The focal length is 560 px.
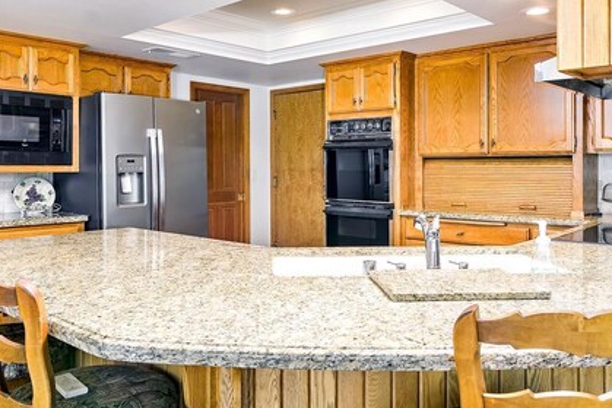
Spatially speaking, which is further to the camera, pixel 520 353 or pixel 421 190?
pixel 421 190

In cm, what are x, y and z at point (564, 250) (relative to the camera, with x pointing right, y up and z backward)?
(101, -18, -228)

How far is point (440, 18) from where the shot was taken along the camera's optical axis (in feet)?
12.2

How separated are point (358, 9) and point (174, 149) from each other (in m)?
1.75

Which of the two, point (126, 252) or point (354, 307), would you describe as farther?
point (126, 252)

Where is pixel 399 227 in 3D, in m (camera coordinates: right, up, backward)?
(0.72, -0.18, -4.44)

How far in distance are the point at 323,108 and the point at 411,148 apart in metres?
1.32

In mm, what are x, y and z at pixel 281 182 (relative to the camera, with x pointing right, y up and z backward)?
(-269, 235, -5957)

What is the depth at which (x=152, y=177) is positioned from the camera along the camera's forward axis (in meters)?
4.13

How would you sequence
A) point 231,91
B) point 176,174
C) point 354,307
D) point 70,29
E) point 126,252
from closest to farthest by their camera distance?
point 354,307
point 126,252
point 70,29
point 176,174
point 231,91

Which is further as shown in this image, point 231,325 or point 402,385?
point 402,385

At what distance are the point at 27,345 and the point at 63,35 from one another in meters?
3.18

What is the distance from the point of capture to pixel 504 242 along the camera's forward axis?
3888 mm

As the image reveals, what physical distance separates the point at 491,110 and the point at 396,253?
93.8 inches

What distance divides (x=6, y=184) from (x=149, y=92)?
53.4 inches

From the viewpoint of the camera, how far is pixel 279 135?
5.94 metres

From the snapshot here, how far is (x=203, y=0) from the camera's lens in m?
3.01

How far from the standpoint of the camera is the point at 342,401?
1372 mm

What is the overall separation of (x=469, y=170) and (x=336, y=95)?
4.05ft

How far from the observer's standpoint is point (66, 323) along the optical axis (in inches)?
46.2

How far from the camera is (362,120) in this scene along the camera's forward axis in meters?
4.57

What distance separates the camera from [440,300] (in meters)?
1.36

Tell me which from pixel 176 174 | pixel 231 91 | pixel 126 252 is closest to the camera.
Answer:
pixel 126 252
